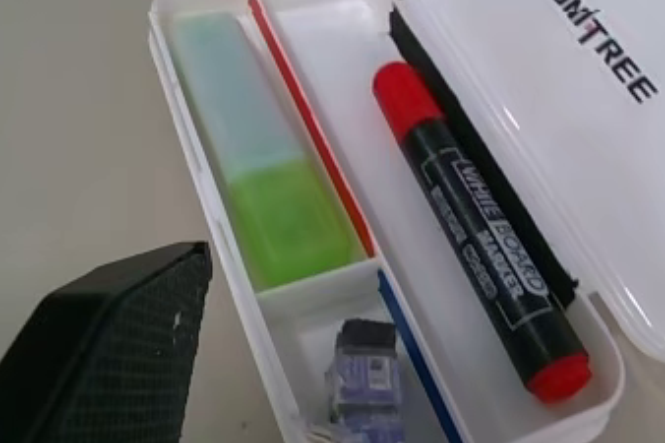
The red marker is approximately 1.7 centimeters in width.
